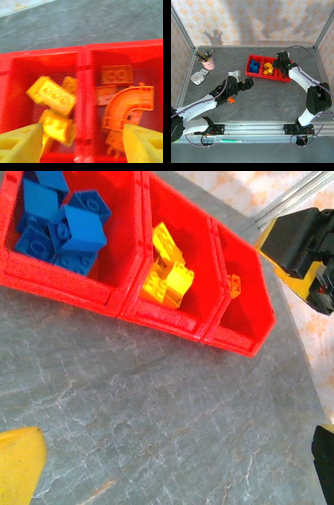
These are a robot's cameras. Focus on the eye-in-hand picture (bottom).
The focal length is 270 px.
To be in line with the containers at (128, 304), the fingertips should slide 5 cm left.
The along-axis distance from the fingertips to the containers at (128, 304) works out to 19 cm.
